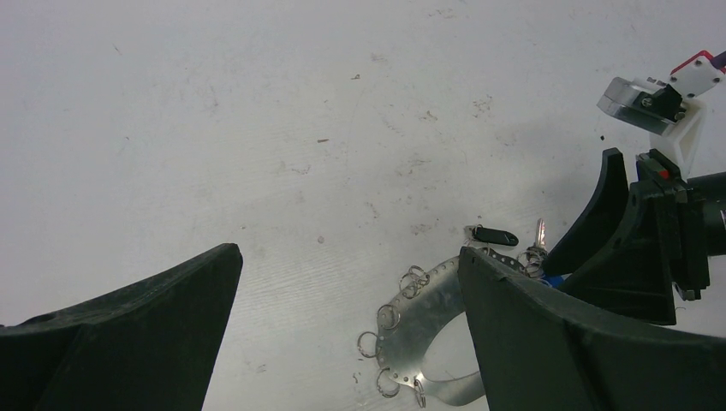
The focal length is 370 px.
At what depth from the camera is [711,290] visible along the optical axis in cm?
38.4

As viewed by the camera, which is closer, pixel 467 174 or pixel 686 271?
pixel 686 271

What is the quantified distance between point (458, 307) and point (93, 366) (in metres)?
0.328

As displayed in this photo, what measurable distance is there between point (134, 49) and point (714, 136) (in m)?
0.698

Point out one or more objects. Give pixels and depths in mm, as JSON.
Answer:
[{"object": "white desk", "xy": [257, 128], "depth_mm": 400}]

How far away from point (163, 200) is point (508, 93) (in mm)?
403

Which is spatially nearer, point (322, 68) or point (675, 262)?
point (675, 262)

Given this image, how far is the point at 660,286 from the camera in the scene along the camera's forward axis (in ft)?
0.815

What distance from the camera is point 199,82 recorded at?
1.353 ft

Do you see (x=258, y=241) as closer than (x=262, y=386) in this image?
No

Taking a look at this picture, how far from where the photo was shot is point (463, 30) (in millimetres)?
469

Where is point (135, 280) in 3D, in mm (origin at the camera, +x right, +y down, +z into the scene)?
(-209, 65, 340)

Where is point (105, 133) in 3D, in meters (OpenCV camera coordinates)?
(-0.268, -0.081, 0.384)

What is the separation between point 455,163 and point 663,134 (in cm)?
19.4

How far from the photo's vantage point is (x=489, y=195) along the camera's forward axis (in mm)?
398

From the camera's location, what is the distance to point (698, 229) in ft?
0.768

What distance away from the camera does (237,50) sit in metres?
0.431

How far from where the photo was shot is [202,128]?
39.4cm
